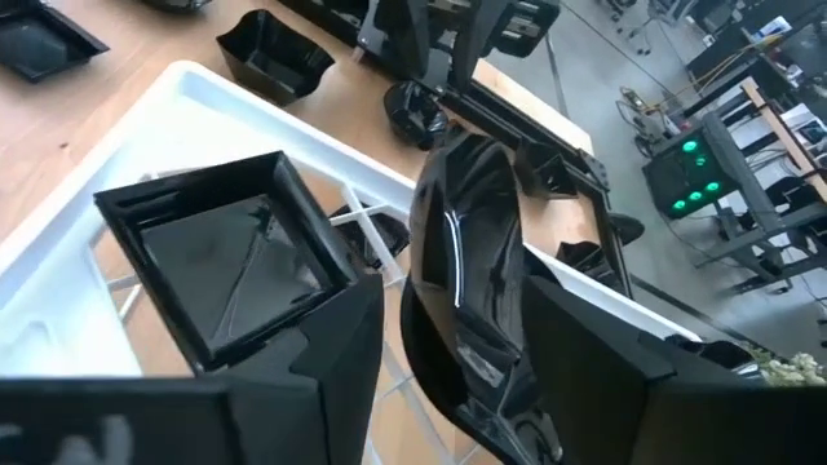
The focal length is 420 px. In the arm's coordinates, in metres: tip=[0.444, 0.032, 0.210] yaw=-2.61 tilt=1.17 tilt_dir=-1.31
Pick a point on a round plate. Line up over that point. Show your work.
Round plate: pixel (468, 279)
Spot straight below the gripper: (440, 316)
Gap right in the picture ≈ 0.005 m
Gap up in the picture ≈ 0.011 m
Picture right, in the arm's axes = (cos(yaw), sin(yaw)) = (cos(-2.61), sin(-2.61)) = (-0.862, -0.507)
Picture up, in the arm's axes = (-sin(yaw), cos(yaw)) = (0.507, -0.862)
Move = gap right × picture right + gap up × picture up = 0.005 × (-0.862, -0.507) + 0.011 × (0.507, -0.862) = (0.001, -0.012) m
Target = tip + move = (0.444, 0.032) + (0.001, -0.012) = (0.445, 0.020) m
Length of the move = √(0.001² + (-0.012)²) = 0.012 m
Already lined up (within 0.02 m)? 0.012 < 0.02, so yes
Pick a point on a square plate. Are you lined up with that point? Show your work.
Square plate: pixel (221, 264)
Spot straight below the gripper: (440, 316)
Gap right in the picture ≈ -0.054 m
Gap up in the picture ≈ 0.024 m
Picture right, in the arm's axes = (cos(yaw), sin(yaw)) = (cos(-2.61), sin(-2.61)) = (-0.862, -0.507)
Picture up, in the arm's axes = (-sin(yaw), cos(yaw)) = (0.507, -0.862)
Move = gap right × picture right + gap up × picture up = -0.054 × (-0.862, -0.507) + 0.024 × (0.507, -0.862) = (0.059, 0.007) m
Target = tip + move = (0.444, 0.032) + (0.059, 0.007) = (0.503, 0.039) m
Length of the move = √(0.059² + 0.007²) = 0.059 m
Lined up (within 0.02 m)? 0.059 ≥ 0.02, so no
